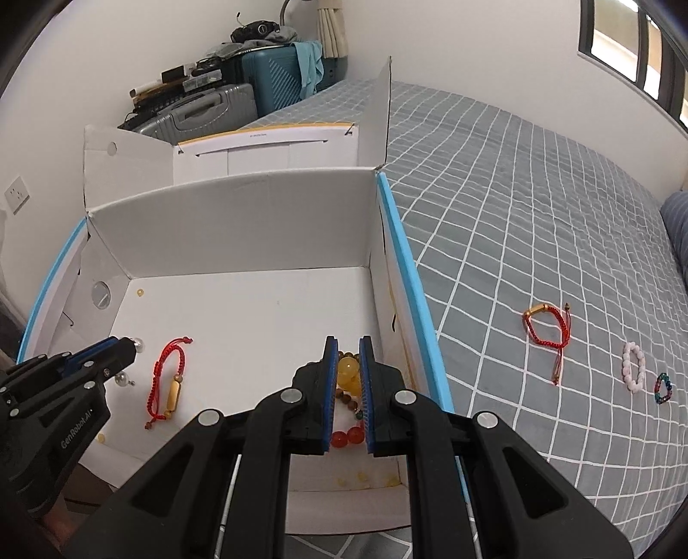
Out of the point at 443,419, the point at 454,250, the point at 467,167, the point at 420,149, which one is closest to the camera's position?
the point at 443,419

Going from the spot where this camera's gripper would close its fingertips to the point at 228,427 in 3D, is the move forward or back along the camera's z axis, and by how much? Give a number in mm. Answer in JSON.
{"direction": "back", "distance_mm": 65}

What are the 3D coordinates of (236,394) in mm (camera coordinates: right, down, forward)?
(-100, 100, 200)

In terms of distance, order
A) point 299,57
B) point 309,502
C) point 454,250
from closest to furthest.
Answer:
point 309,502 < point 454,250 < point 299,57

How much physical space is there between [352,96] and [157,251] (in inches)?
35.25

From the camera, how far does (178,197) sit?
200 millimetres

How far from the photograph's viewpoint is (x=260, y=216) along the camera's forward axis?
23.1 centimetres

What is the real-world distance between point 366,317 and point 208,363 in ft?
0.526

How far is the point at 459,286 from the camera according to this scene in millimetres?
279

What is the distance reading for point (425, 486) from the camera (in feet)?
0.137

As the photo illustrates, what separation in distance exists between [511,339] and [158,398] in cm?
35.7

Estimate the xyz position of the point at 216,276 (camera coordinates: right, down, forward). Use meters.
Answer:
(-0.157, -0.004, 0.280)

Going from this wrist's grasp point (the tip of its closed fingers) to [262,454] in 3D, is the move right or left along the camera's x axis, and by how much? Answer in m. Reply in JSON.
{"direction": "left", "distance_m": 0.022}

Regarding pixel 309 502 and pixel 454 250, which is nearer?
pixel 309 502

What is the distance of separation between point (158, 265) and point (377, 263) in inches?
10.24

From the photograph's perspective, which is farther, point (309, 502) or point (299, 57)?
point (299, 57)

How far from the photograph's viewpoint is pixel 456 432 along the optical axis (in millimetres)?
64

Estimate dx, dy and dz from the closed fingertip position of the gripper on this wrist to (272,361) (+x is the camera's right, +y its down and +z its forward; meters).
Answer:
(-0.071, 0.037, 0.093)

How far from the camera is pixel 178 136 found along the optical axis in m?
0.554

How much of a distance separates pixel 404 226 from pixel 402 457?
0.918ft

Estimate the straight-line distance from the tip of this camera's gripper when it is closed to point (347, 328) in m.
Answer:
0.118

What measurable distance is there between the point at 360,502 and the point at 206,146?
1.760 ft

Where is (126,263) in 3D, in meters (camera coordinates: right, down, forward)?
(-0.291, -0.021, 0.250)

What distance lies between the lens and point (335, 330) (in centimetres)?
24.5

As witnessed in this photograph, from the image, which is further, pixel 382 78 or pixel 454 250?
pixel 454 250

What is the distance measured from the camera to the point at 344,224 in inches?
9.70

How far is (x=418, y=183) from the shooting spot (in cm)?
44.0
